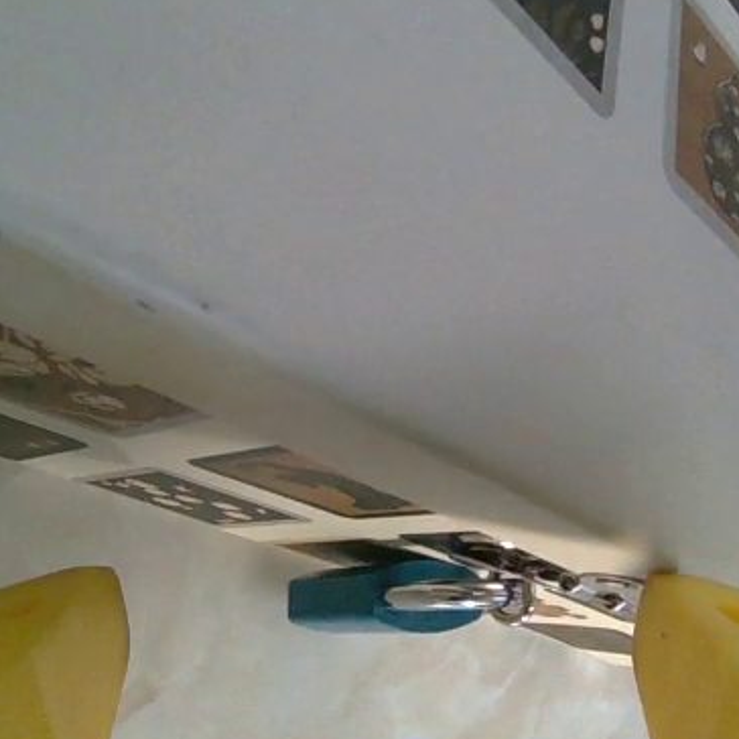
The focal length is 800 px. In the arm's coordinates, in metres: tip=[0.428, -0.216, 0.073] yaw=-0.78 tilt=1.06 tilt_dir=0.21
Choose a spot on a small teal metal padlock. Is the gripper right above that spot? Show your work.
Small teal metal padlock: at (364, 597)
Where the gripper would land: (145, 611)
Error right in the picture ≈ 0.021 m
Error up in the picture ≈ 0.003 m
Picture right, in the arm's axes = (cos(yaw), sin(yaw)) = (cos(-0.78), sin(-0.78)) = (0.711, -0.703)
Picture up, in the arm's axes = (-sin(yaw), cos(yaw)) = (0.703, 0.711)
Move = error right × picture right + error up × picture up = 0.021 × (0.711, -0.703) + 0.003 × (0.703, 0.711) = (0.017, -0.013) m
Target = tip + move = (0.428, -0.216) + (0.017, -0.013) = (0.445, -0.229) m
Length of the move = √(0.017² + (-0.013)²) = 0.021 m
Lined up (within 0.02 m)? 0.021 ≥ 0.02, so no
